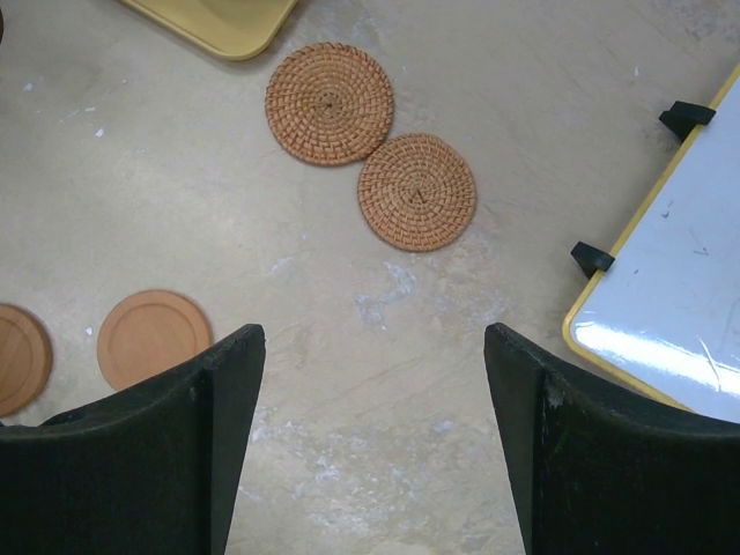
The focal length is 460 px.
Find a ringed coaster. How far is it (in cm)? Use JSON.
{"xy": [155, 330], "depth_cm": 36.2}
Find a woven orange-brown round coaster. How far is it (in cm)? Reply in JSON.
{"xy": [330, 95], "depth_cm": 38.3}
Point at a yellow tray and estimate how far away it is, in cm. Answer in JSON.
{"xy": [232, 29], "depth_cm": 38.4}
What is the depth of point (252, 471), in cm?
36.3
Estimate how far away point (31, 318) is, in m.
0.362
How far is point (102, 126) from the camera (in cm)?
37.7
